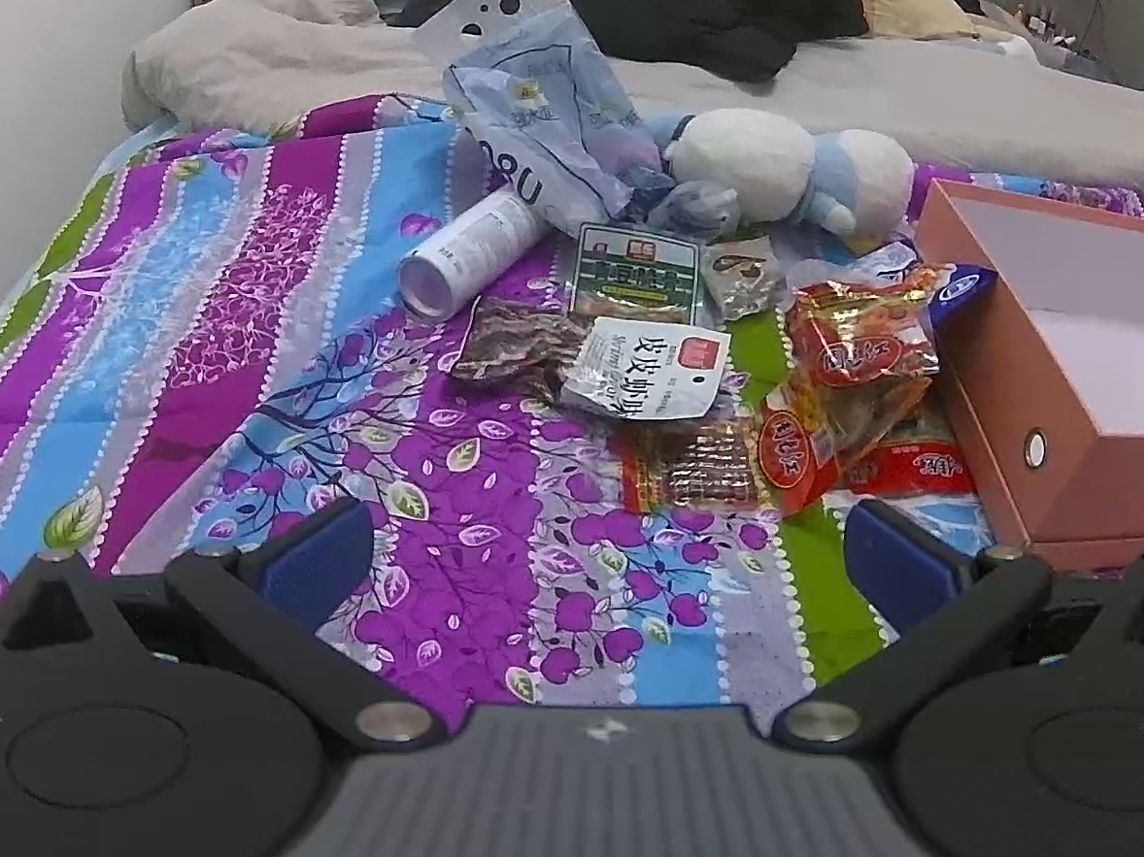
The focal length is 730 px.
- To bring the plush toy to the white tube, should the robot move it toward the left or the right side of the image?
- Left
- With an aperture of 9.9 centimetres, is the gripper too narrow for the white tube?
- Nope
